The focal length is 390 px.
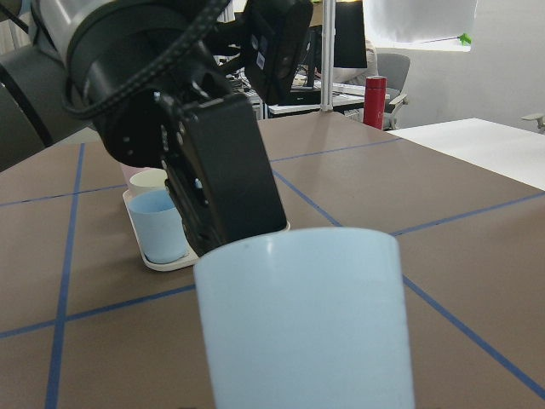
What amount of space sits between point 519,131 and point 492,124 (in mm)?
112

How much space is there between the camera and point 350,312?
126 mm

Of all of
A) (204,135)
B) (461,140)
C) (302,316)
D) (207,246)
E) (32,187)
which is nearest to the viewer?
(302,316)

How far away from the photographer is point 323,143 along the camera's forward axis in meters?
1.023

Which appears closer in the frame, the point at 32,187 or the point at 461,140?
the point at 32,187

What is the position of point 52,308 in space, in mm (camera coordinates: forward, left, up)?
(465, 262, -124)

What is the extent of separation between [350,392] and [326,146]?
0.914 meters

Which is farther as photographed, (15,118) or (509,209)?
(509,209)

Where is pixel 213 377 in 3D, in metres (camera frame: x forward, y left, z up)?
(0.143, 0.022, -0.063)

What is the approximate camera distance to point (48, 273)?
530mm

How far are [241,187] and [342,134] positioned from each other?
97.7 centimetres

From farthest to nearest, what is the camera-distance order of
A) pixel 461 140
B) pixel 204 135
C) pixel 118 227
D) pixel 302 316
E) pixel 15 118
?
pixel 461 140 → pixel 118 227 → pixel 15 118 → pixel 204 135 → pixel 302 316

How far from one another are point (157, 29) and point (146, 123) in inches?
1.98

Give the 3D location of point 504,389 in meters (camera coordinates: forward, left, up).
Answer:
(0.342, -0.202, -0.163)

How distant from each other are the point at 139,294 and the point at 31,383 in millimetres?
144

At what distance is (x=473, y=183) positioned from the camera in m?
0.751

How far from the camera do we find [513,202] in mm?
673

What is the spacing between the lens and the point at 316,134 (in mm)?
1110

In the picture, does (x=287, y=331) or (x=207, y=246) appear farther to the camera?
(x=207, y=246)

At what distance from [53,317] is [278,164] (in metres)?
0.560

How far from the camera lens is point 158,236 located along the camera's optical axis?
510 millimetres

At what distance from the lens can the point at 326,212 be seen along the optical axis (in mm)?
667

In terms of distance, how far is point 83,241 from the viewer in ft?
1.986
